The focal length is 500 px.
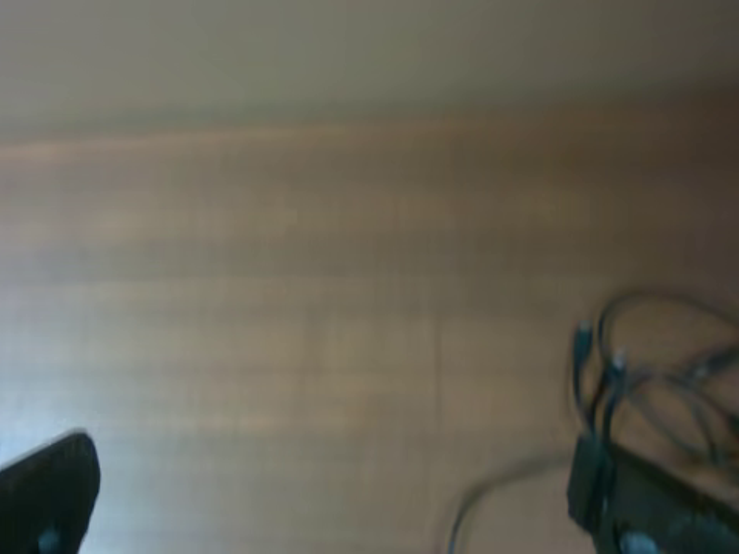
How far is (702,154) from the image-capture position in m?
0.55

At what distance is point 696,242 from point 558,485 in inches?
10.90

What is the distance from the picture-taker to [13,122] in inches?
23.62

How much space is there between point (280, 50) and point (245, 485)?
44.4 centimetres

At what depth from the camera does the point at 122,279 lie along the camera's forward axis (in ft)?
1.55

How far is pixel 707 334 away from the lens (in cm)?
41.9

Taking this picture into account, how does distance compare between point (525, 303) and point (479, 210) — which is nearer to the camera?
point (525, 303)

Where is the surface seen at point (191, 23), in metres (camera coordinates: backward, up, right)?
(-0.517, 0.269, -0.189)

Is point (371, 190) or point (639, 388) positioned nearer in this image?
point (639, 388)

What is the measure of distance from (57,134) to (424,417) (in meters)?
0.57

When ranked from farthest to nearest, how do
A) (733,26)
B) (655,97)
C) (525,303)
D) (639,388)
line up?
(655,97)
(733,26)
(525,303)
(639,388)

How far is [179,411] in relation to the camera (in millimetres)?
390

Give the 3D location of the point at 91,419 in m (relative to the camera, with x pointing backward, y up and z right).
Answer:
(-0.387, -0.114, -0.223)

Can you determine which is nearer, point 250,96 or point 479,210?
point 479,210

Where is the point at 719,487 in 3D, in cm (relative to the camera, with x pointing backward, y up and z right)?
(-35.0, -14.3, 23.7)

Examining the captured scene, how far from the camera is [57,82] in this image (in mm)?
560

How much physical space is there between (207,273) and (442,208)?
9.58 inches

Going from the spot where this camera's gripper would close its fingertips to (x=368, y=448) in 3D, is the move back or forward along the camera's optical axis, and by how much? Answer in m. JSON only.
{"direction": "forward", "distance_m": 0.275}

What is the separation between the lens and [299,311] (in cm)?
44.4

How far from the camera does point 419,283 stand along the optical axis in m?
0.46

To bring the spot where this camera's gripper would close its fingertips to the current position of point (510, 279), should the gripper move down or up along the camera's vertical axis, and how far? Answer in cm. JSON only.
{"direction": "up", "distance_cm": 3.2}

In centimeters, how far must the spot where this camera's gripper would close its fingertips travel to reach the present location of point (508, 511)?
29.4

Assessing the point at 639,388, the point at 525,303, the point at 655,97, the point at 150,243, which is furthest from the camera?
the point at 655,97

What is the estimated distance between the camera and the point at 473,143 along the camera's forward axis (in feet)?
1.88

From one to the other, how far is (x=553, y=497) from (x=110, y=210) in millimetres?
502

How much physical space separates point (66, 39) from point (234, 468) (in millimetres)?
489

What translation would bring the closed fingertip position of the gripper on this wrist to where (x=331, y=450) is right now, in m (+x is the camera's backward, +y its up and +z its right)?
(-0.275, -0.094, -0.023)
